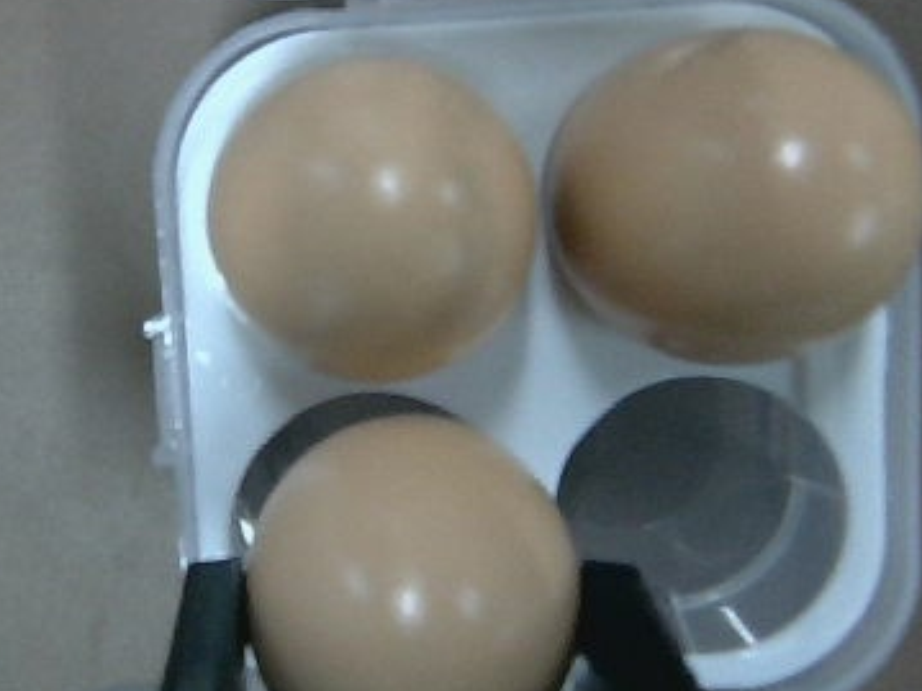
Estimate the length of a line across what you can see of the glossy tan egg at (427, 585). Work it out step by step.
Actual size ≈ 3.9 cm
Edge pixels: (248, 610), (579, 565)
Size in pixels = √((579 − 248)² + (610 − 565)²) = 334 px
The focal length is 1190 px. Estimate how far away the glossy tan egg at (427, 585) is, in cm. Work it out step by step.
Depth = focal length × actual size / size in pixels = 1190 × 3.9 / 334 = 13.9 cm
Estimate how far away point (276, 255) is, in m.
0.139
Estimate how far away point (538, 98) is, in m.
0.159
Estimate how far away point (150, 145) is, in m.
0.194
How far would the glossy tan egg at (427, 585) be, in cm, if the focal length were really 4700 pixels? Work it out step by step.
Depth = focal length × actual size / size in pixels = 4700 × 3.9 / 334 = 54.9 cm
